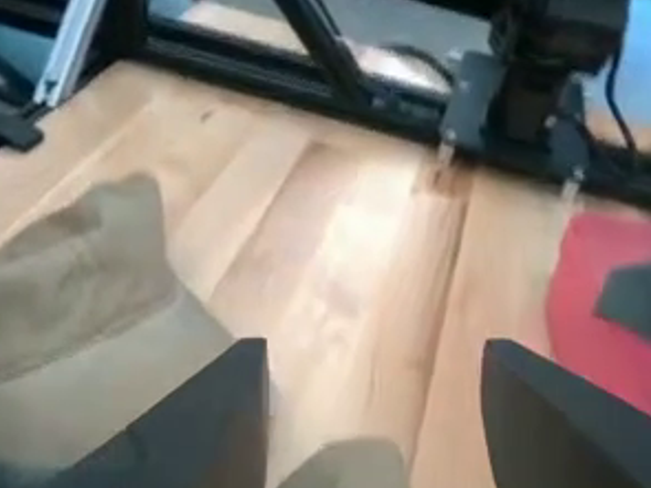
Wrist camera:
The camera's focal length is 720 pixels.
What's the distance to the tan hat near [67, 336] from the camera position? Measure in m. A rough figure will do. about 0.31 m
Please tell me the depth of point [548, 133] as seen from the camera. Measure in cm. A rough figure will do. about 60 cm
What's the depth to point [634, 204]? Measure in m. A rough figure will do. about 0.59 m
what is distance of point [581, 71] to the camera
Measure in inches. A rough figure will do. about 22 in
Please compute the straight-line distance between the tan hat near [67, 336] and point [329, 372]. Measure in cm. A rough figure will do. about 15 cm
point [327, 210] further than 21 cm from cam yes
